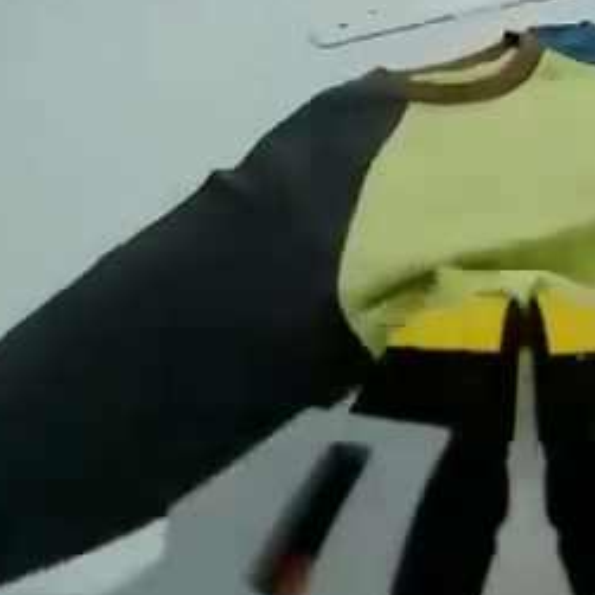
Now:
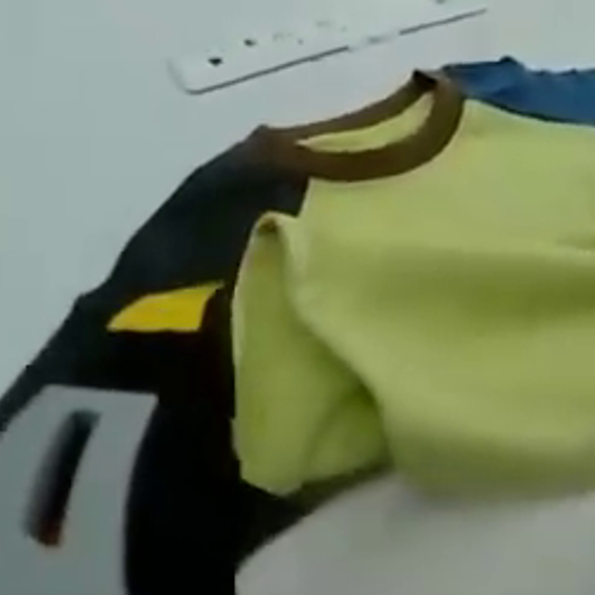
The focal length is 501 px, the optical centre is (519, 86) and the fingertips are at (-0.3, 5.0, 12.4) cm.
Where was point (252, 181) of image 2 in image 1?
[364, 103]
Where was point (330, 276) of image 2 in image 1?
[416, 173]
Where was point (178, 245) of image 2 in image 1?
[300, 143]
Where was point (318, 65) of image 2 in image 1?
[428, 28]
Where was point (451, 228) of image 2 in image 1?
[517, 138]
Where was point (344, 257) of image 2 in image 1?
[429, 160]
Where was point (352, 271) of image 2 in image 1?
[434, 171]
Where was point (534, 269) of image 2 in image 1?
[588, 180]
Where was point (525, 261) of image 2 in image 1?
[580, 174]
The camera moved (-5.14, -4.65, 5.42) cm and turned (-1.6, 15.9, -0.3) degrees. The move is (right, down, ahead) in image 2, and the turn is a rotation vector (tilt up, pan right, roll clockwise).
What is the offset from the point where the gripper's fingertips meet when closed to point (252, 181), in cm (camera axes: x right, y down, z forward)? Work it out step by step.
Same point in image 1: (364, 103)
Lens distortion: too large to triangulate
Estimated depth ≈ 21.5 cm
Right of the camera ≈ -13.0 cm
Down from the camera ≈ 4.6 cm
Offset = (right, down, depth) − fingertips = (-13.0, 4.6, 21.5) − (-0.3, 5.0, 12.4) = (-12.7, -0.4, 9.1) cm
Between the fingers? no
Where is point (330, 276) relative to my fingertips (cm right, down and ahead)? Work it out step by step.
Same point in image 1: (416, 173)
Lens distortion: too large to triangulate
Estimated depth ≈ 17.6 cm
Right of the camera ≈ -7.4 cm
Down from the camera ≈ 7.4 cm
Offset = (right, down, depth) − fingertips = (-7.4, 7.4, 17.6) − (-0.3, 5.0, 12.4) = (-7.1, 2.4, 5.2) cm
Between the fingers? no
